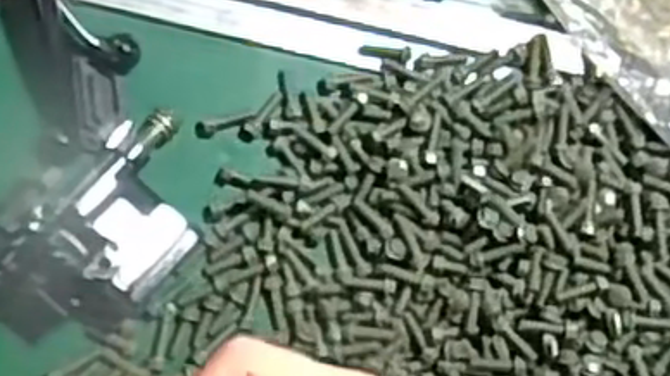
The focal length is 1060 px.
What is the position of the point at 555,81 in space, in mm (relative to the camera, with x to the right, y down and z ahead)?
(108, -52, 518)

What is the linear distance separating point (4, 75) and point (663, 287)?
327 mm

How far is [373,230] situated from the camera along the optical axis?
0.508 m

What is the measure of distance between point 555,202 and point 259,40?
0.531 feet

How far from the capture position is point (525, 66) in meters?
0.519

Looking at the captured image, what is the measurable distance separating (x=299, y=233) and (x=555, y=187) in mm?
123

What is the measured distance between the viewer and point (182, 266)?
506 millimetres

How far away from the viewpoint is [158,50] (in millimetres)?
509

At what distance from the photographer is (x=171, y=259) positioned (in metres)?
0.489

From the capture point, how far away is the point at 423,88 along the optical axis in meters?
0.513

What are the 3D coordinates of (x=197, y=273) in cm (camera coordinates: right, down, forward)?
(-6.5, 4.1, 50.7)

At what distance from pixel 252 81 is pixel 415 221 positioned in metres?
0.105

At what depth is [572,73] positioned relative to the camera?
519 millimetres

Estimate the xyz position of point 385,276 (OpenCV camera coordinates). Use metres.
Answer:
(0.024, 0.042, 0.507)

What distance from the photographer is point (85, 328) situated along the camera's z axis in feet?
1.651

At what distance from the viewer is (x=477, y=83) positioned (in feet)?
1.696

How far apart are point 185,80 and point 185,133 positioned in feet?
0.085

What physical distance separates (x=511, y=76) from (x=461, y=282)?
0.342ft
